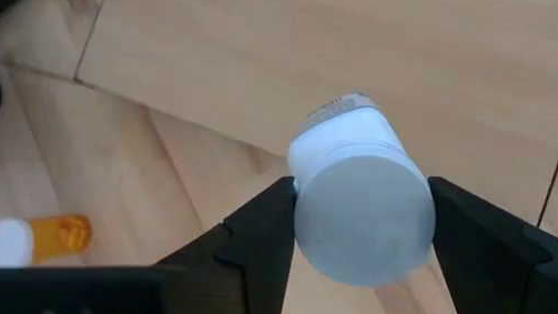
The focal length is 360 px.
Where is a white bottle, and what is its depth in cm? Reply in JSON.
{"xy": [364, 209], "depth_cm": 9.5}
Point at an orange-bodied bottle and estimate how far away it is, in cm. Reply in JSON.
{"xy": [24, 242], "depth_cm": 30.2}
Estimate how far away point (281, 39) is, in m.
0.29
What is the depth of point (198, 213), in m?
0.34
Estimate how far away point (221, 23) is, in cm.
30.5
